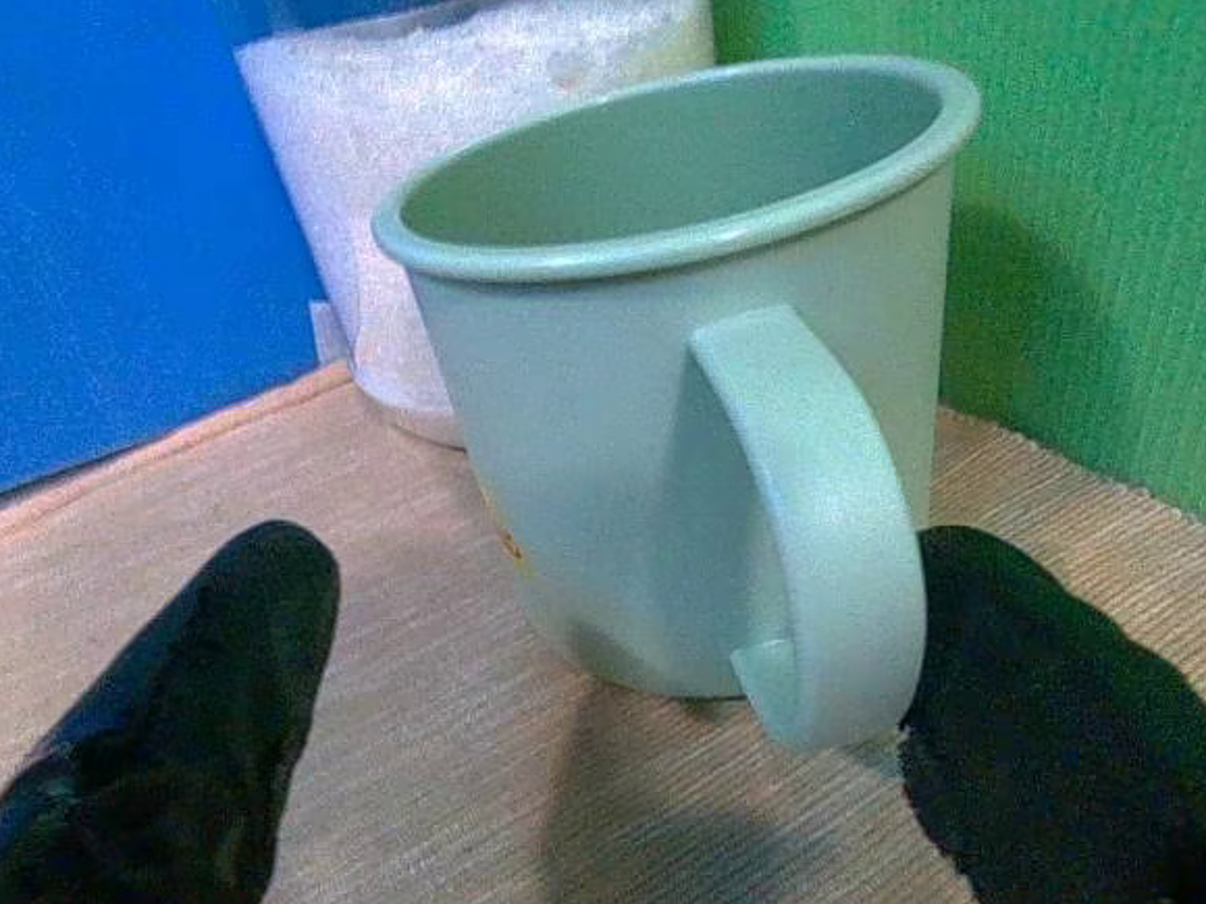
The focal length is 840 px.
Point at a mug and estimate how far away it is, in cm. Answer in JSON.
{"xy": [678, 279], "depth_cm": 8.9}
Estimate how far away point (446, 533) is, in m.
0.184
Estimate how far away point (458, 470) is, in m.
0.203
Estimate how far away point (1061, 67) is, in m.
0.131
